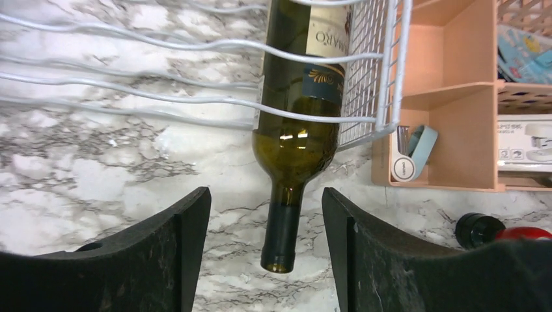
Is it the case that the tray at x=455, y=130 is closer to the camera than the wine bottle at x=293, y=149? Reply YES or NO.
NO.

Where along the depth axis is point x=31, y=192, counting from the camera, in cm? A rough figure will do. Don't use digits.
Twenty-eight centimetres.

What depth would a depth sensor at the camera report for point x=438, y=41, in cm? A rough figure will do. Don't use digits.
Twenty-eight centimetres.

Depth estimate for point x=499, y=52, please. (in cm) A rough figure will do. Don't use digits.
Twenty-five centimetres.

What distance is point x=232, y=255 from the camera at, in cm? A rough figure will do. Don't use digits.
Twenty-nine centimetres.

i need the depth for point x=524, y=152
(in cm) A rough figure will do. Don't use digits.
Twenty-five centimetres.

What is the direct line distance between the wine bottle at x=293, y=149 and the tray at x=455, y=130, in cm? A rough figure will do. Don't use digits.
Sixteen centimetres.

